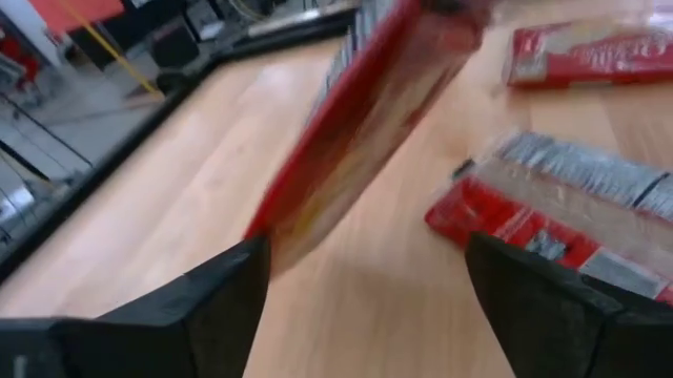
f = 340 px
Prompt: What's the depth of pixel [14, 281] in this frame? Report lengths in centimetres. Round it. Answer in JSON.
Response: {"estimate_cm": 34}

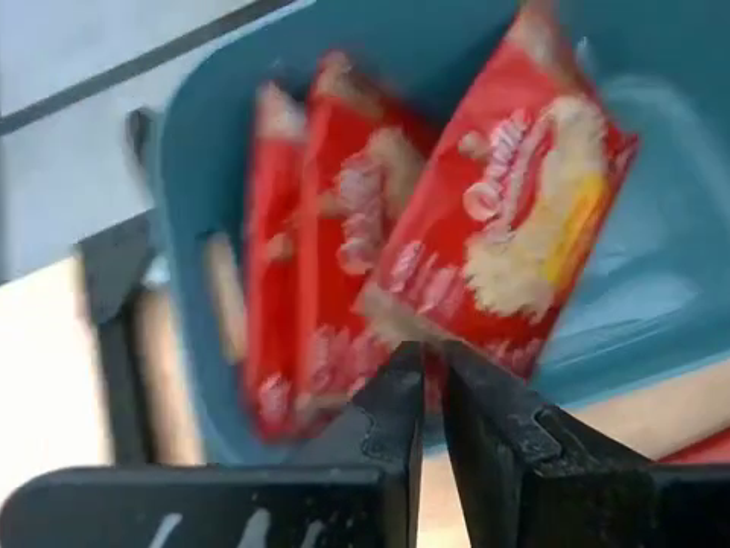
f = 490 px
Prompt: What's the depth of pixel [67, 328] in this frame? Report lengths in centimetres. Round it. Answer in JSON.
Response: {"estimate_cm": 33}

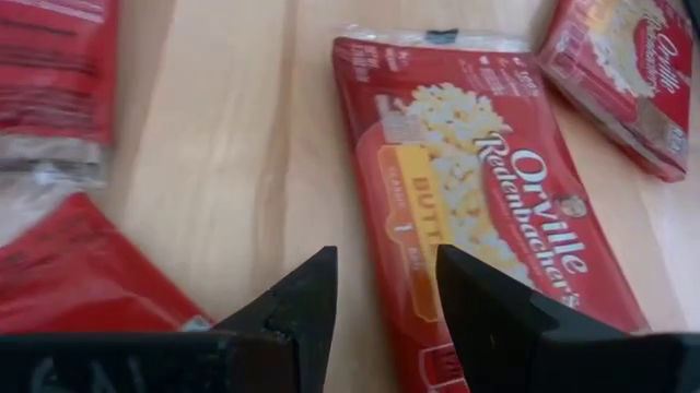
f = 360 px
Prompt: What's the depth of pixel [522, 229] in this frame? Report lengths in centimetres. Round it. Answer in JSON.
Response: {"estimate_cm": 13}

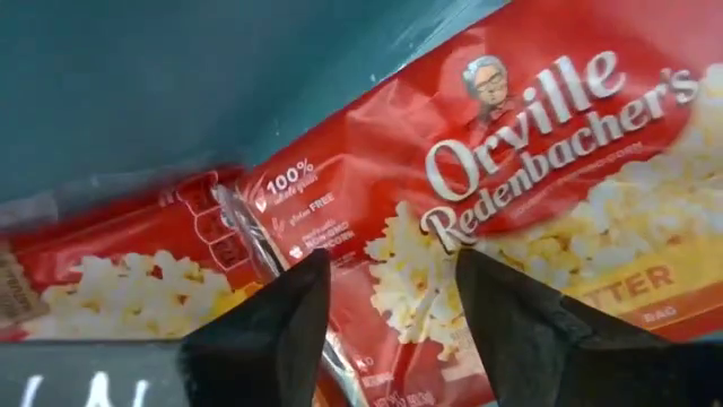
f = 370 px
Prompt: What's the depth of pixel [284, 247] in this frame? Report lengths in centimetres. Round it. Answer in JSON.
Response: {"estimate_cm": 12}

